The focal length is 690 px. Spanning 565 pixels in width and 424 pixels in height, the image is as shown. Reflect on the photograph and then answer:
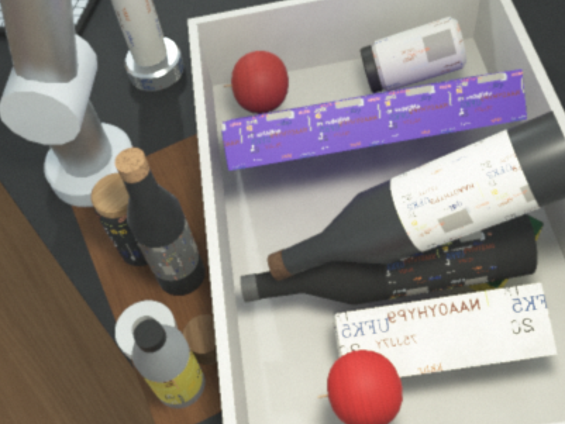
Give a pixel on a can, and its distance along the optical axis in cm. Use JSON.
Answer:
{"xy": [140, 23], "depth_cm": 93.7}

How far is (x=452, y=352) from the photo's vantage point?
68.7cm

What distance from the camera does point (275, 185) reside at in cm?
90.7

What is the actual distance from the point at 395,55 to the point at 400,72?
2.2 centimetres

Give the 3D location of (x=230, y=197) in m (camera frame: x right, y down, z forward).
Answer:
(-0.069, -0.018, 0.903)

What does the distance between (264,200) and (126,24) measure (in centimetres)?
31.0

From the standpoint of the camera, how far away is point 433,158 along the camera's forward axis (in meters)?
0.91

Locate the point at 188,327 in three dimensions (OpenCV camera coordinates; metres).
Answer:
(-0.106, 0.130, 0.769)

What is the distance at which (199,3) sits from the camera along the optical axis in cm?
112.7

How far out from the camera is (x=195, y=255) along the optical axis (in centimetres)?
79.6

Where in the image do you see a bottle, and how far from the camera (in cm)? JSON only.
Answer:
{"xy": [159, 227], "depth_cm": 71.3}

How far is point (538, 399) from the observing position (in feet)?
2.38

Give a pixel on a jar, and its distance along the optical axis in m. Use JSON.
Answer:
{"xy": [414, 55], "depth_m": 0.871}

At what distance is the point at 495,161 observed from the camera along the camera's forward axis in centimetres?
61.5

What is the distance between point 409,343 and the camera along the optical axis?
69.0 cm
